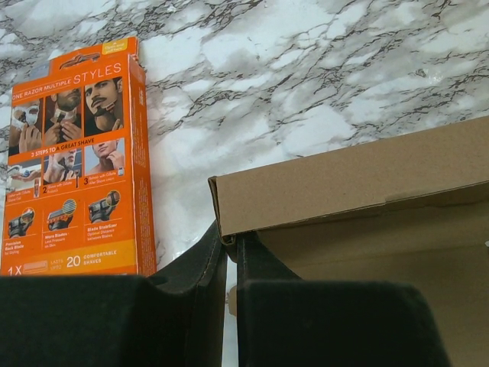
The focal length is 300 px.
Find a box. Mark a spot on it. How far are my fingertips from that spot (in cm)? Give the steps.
Where the fingertips would meet: at (233, 225), depth ~ 14.9 cm
Box: at (79, 217), depth ~ 18.8 cm
Ahead = object depth - fingertip depth = 18.8 - 14.9 = 3.9 cm
Right of the fingertips ~ -10.0 cm
Down from the fingertips ~ 0.1 cm
Straight-line distance = sqrt(ahead**2 + right**2 + down**2) = sqrt(3.9**2 + (-10.0)**2 + 0.1**2) = 10.7 cm
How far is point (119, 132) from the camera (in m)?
0.196
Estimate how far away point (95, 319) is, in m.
0.031
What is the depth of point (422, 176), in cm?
9.6
